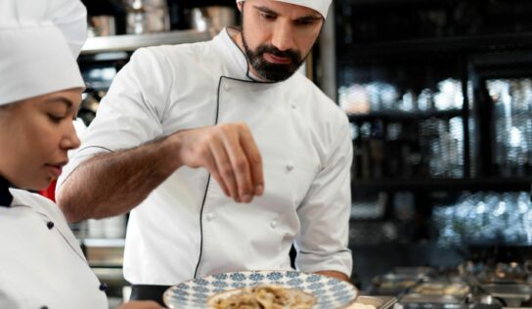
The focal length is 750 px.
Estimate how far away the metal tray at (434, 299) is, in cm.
320.5
